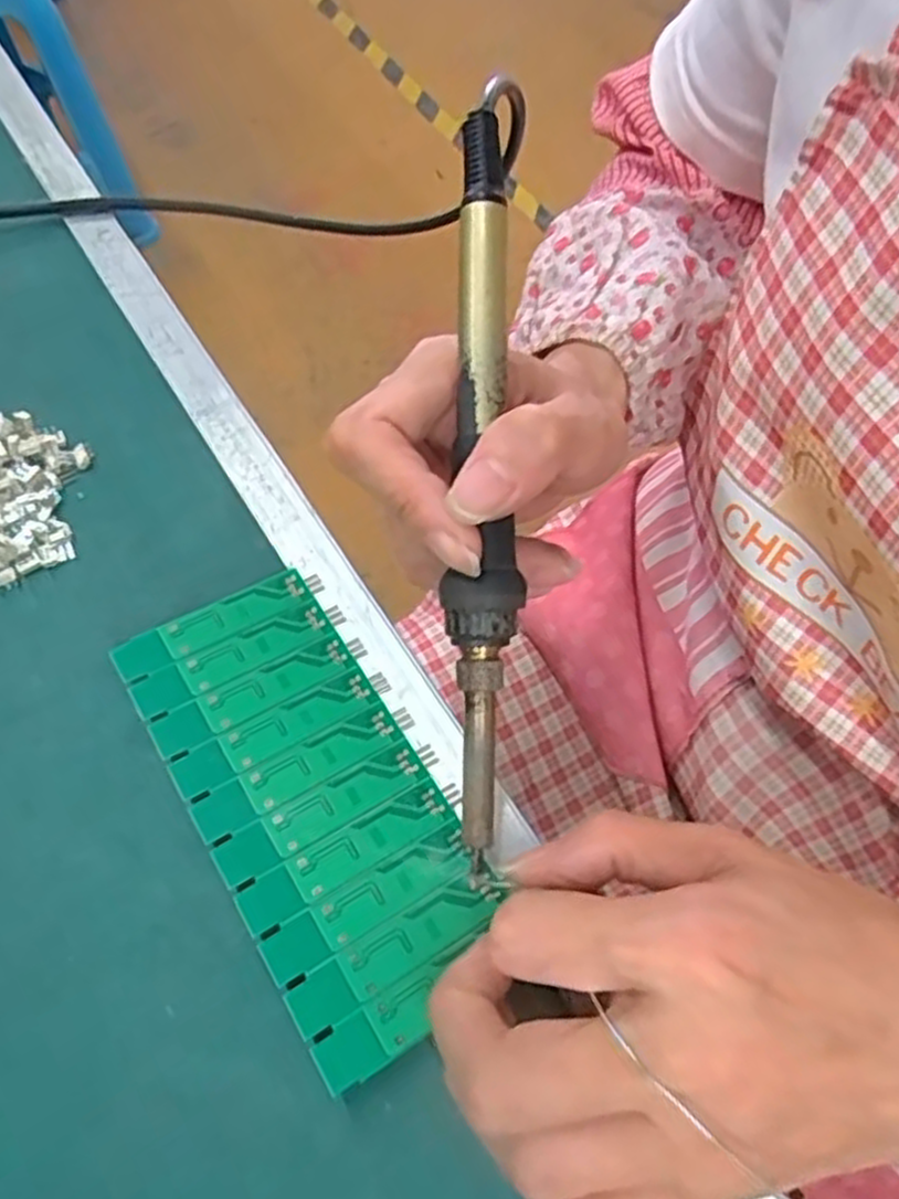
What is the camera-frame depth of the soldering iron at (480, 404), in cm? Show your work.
Edges: (485, 86), (480, 885)
Real span parallel to the image plane ≈ 21.0 cm
Span in the image = sqrt((485 - 480)^2 + (885 - 86)^2) = 799 px
Focal length ≈ 840 px
Depth = focal length * real span / span in the image = 840 * 21.0 / 799 = 22.1 cm
